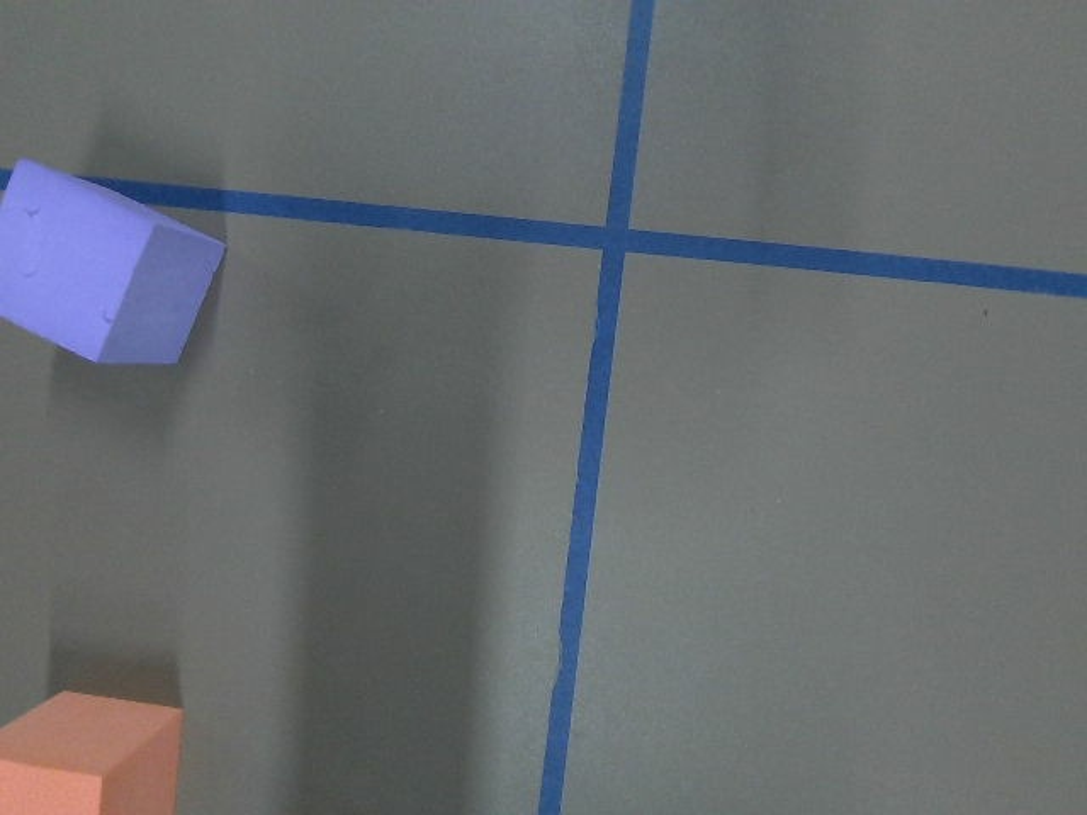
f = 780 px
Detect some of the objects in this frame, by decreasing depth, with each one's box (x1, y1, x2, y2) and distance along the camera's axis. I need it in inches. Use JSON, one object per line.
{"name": "orange cube", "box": [0, 691, 183, 815], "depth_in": 12.7}
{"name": "purple cube", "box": [0, 160, 224, 363], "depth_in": 12.0}

